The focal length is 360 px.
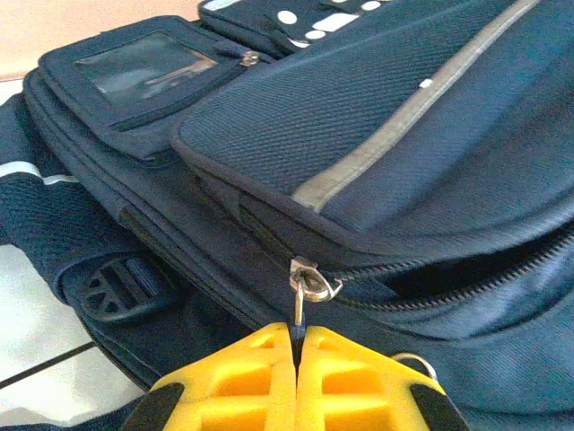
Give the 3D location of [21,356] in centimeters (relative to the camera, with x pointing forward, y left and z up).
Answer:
(18.7, 14.1, -7.4)

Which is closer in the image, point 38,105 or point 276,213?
point 276,213

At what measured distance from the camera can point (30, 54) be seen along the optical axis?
36.8 centimetres

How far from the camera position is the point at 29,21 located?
35.2 cm

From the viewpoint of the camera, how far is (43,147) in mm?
217

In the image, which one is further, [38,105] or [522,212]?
[38,105]

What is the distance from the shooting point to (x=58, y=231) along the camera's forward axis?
180mm

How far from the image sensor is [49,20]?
1.178ft

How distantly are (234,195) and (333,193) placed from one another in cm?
3.1

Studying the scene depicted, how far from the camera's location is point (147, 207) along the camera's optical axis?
162 mm

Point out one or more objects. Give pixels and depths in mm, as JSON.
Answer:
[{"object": "metal zipper slider", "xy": [311, 281], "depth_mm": 94}]

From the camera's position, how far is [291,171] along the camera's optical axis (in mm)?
105

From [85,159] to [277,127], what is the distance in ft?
0.409

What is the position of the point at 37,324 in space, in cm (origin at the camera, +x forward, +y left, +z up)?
(19.9, 14.1, -6.1)

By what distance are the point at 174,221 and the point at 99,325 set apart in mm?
72

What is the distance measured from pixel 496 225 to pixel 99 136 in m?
0.189

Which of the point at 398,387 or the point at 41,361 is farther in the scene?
the point at 41,361

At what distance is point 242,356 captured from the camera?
0.074 meters
